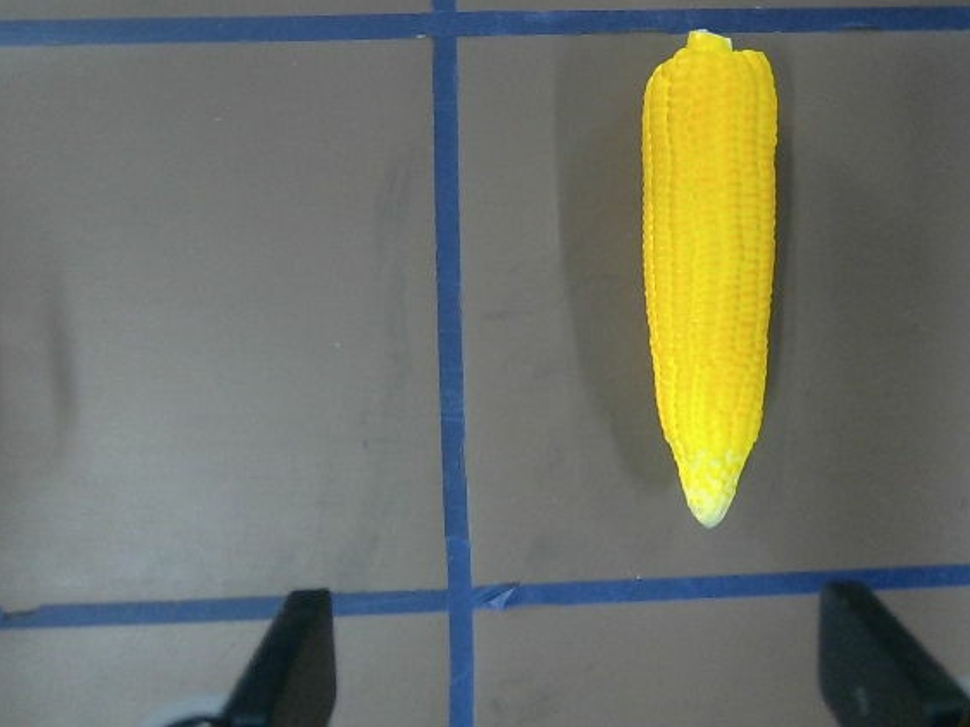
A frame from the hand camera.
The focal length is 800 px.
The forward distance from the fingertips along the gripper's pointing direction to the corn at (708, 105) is 5.5 inches.
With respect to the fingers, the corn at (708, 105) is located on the right.
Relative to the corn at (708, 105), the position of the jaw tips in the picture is lower.
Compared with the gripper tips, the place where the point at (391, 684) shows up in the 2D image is lower.
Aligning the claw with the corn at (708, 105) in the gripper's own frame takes 2.3 inches right and 4.7 inches up.
